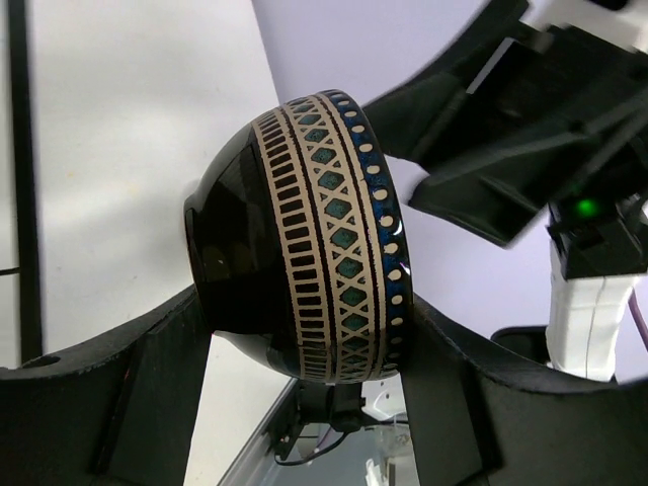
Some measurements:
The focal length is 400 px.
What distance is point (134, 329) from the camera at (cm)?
Approximately 10 centimeters.
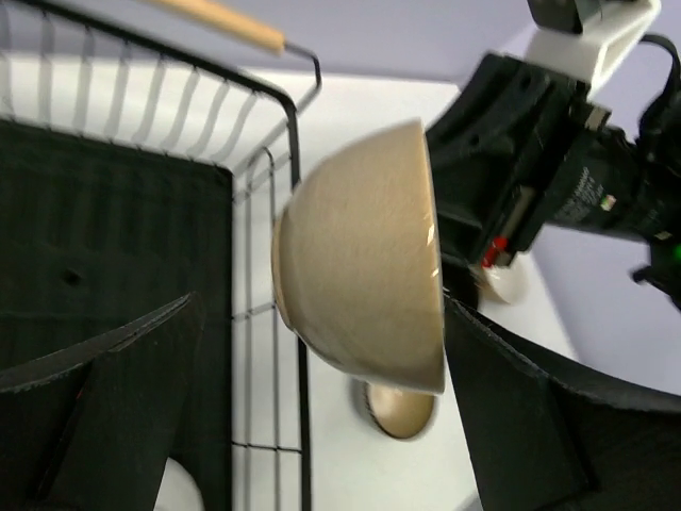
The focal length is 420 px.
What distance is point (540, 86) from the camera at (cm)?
Approximately 18 centimeters.
